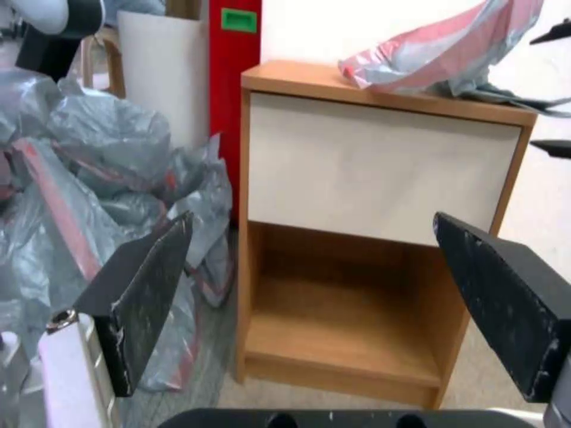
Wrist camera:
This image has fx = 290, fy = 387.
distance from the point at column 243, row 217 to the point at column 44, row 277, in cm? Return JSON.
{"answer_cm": 37.4}
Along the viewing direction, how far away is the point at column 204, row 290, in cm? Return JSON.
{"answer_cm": 71.7}
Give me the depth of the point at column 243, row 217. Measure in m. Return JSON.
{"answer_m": 0.447}
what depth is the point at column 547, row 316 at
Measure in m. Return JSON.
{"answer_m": 0.069}
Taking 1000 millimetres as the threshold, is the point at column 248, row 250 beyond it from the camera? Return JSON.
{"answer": false}
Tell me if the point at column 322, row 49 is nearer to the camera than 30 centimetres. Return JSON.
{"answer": false}
